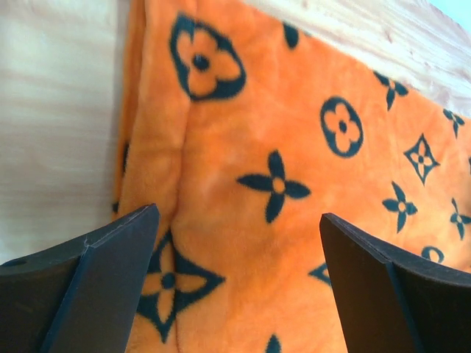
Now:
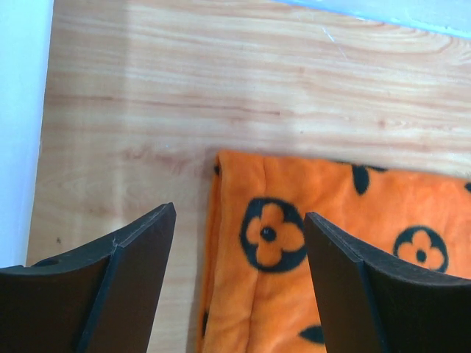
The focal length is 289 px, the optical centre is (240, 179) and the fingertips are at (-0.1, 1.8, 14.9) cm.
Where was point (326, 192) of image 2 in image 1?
[259, 33]
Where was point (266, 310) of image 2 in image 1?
[201, 138]
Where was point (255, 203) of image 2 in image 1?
[185, 20]
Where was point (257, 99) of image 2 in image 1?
out of view
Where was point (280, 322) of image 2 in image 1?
[217, 156]
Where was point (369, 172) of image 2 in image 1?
[298, 31]
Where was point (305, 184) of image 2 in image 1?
[239, 19]
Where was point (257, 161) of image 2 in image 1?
out of view
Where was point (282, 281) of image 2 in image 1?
[219, 110]
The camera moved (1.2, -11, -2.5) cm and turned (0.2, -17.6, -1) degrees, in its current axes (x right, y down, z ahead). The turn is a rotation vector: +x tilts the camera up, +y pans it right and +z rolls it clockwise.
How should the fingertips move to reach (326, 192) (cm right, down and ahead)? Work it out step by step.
Same point in image 1: (259, 33)
Lens distortion: small
Without the rotation = (259, 33) rotated by (-0.2, 17.6, 1) degrees = (356, 25)
Disparity in y = 25 − 192 = -167 px
Pixels from centre = 25 − 179 = -154 px
Depth = (focal length × move down − pixels from centre × move ahead) ÷ disparity = (289 × (-11) − (-154) × (-2.5)) ÷ (-167) = (-3179 − 385) ÷ (-167) = -3564 ÷ (-167) = 21.3 cm
Right of the camera = (x − centre x) × depth ÷ focal length = (326 − 240) × 21.3 ÷ 289 = 6.3 cm
Down from the camera = (y − centre y) × depth ÷ focal length = (192 − 179) × 21.3 ÷ 289 = 1.0 cm
From the fingertips = (right, down, depth) − fingertips = (6.3, 1.0, 21.3) − (-0.1, 1.8, 14.9) = (6.4, -0.8, 6.4) cm
Between the fingers? no
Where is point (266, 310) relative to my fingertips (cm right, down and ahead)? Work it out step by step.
Same point in image 1: (201, 138)
Lens distortion: small
Without the rotation = (201, 138) rotated by (-0.2, 17.6, 1) degrees = (291, 139)
Disparity in y = 139 − 310 = -171 px
Pixels from centre = 139 − 179 = -40 px
Depth = (focal length × move down − pixels from centre × move ahead) ÷ disparity = (289 × (-11) − (-40) × (-2.5)) ÷ (-171) = (-3179 − 100) ÷ (-171) = -3279 ÷ (-171) = 19.2 cm
Right of the camera = (x − centre x) × depth ÷ focal length = (266 − 240) × 19.2 ÷ 289 = 1.7 cm
Down from the camera = (y − centre y) × depth ÷ focal length = (310 − 179) × 19.2 ÷ 289 = 8.7 cm
From the fingertips = (right, down, depth) − fingertips = (1.7, 8.7, 19.2) − (-0.1, 1.8, 14.9) = (1.8, 6.9, 4.3) cm
Between the fingers? no
